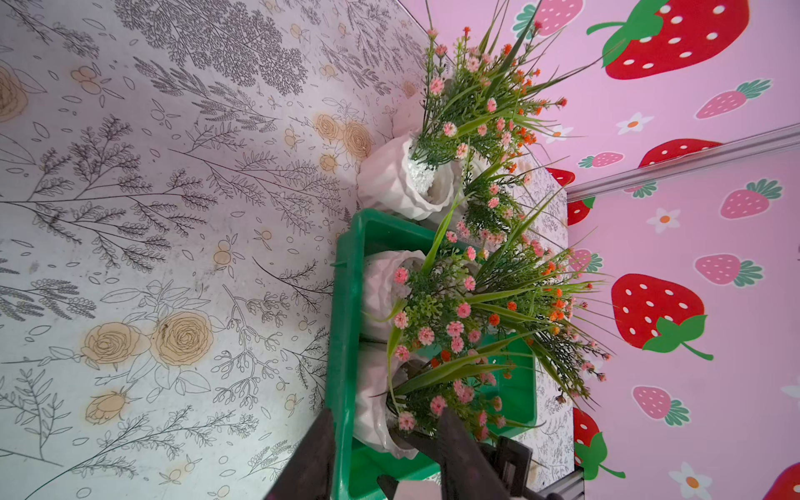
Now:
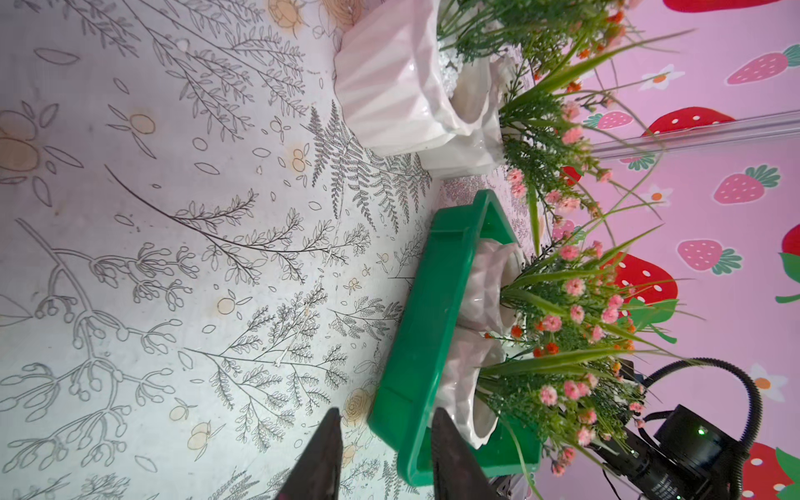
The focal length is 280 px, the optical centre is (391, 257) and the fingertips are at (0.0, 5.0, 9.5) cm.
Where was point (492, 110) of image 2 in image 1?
[457, 191]
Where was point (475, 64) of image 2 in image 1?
[441, 167]
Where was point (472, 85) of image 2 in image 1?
[442, 177]
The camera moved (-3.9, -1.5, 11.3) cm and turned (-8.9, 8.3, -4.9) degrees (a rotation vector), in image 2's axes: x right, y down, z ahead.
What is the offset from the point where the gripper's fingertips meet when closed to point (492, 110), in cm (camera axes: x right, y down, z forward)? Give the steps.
In image 1: (457, 191)
Lens distortion: small
Without the rotation = (457, 191) rotated by (8.9, -8.3, 4.9) degrees = (425, 150)
Parallax in x = 425 - 492 = -67 px
Pixels from centre = 425 - 391 = 34 px
Depth = (focal length * move right - pixels from centre * move ahead) / parallax = (280 * (-3.9) - 34 * 11.3) / (-67) = (-1092 - 384.2) / (-67) = -1476.2 / (-67) = 22.0 cm
Right of the camera ~ 7.9 cm
Down from the camera ~ -10.8 cm
Offset = (right, down, depth) - fingertips = (7.9, -10.8, 22.0) - (0.0, 5.0, 9.5) = (7.9, -15.8, 12.5) cm
Would the fingertips close on that exact spot? no
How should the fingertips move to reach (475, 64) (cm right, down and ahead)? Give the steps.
In image 1: (441, 167)
Lens distortion: small
Without the rotation = (441, 167) rotated by (8.9, -8.3, 4.9) degrees = (411, 121)
Parallax in x = 411 - 475 = -64 px
Pixels from centre = 411 - 391 = 20 px
Depth = (focal length * move right - pixels from centre * move ahead) / parallax = (280 * (-3.9) - 20 * 11.3) / (-64) = (-1092 - 226) / (-64) = -1318 / (-64) = 20.6 cm
Right of the camera ~ 6.2 cm
Down from the camera ~ -13.3 cm
Offset = (right, down, depth) - fingertips = (6.2, -13.3, 20.6) - (0.0, 5.0, 9.5) = (6.2, -18.3, 11.1) cm
Would the fingertips close on that exact spot? no
